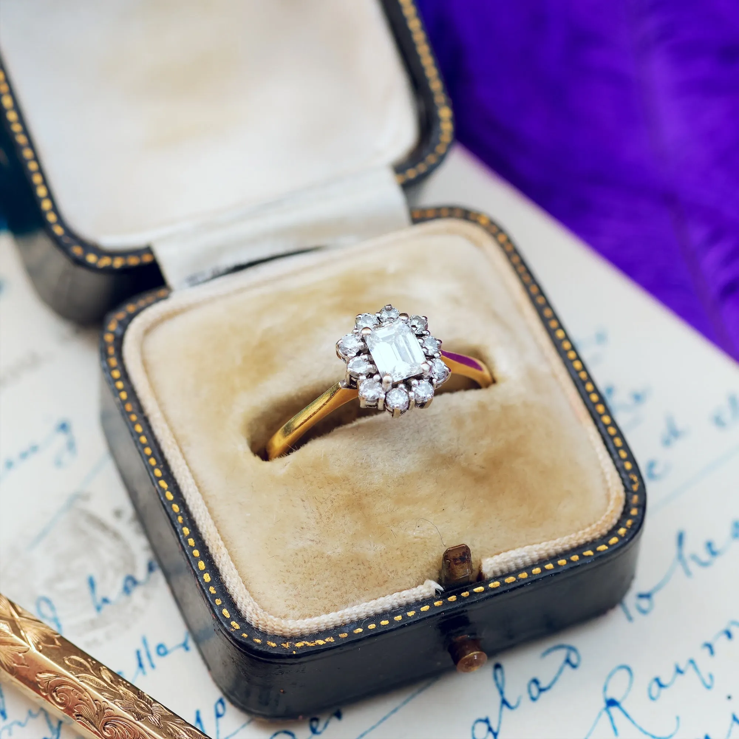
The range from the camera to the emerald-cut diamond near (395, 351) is 131 millimetres.
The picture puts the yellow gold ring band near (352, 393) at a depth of 131 millimetres.
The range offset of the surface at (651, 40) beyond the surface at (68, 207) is 31 millimetres.
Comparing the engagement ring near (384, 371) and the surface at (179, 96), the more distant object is the surface at (179, 96).
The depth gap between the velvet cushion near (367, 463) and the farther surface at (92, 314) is 21 millimetres.
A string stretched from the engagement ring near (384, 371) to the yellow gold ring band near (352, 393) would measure 4 millimetres.
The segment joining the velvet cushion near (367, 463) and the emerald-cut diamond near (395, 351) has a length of 12 millimetres.
